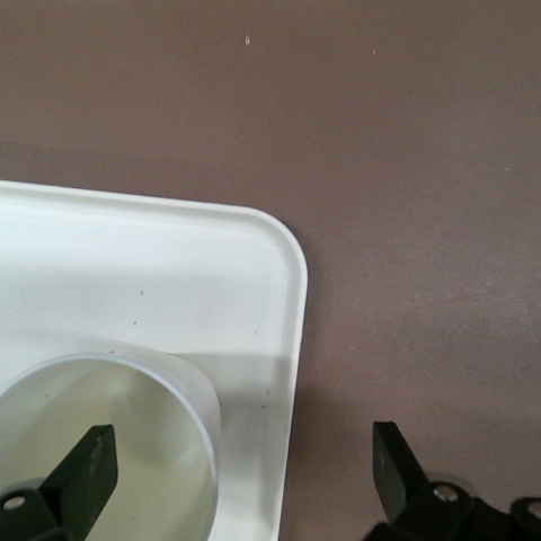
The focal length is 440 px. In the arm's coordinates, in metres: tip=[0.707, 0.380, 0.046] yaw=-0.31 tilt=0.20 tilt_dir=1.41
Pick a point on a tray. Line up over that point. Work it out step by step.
Tray: pixel (28, 275)
Going straight down, the gripper lands at: (252, 405)
Offset right in the picture ≈ -0.110 m
Offset up in the picture ≈ 0.064 m
Picture right, in the arm's axes = (cos(yaw), sin(yaw)) = (cos(-0.31), sin(-0.31)) = (0.952, -0.305)
Picture up, in the arm's axes = (-sin(yaw), cos(yaw)) = (0.305, 0.952)
Move = offset right * picture right + offset up * picture up = -0.110 * (0.952, -0.305) + 0.064 * (0.305, 0.952) = (-0.085, 0.094) m
Goal = tip + move = (0.707, 0.380) + (-0.085, 0.094) = (0.622, 0.474) m
Length of the move = sqrt((-0.085)^2 + 0.094^2) = 0.127 m
Lined up before the move (within 0.02 m)? 0.127 >= 0.02, so no
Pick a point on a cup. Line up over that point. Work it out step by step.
Cup: pixel (159, 400)
Going straight down, the gripper lands at: (252, 405)
Offset right in the picture ≈ -0.045 m
Offset up in the picture ≈ 0.002 m
Picture right, in the arm's axes = (cos(yaw), sin(yaw)) = (cos(-0.31), sin(-0.31)) = (0.952, -0.305)
Picture up, in the arm's axes = (-sin(yaw), cos(yaw)) = (0.305, 0.952)
Move = offset right * picture right + offset up * picture up = -0.045 * (0.952, -0.305) + 0.002 * (0.305, 0.952) = (-0.042, 0.016) m
Goal = tip + move = (0.707, 0.380) + (-0.042, 0.016) = (0.665, 0.396) m
Length of the move = sqrt((-0.042)^2 + 0.016^2) = 0.045 m
Lined up before the move (within 0.02 m)? 0.045 >= 0.02, so no
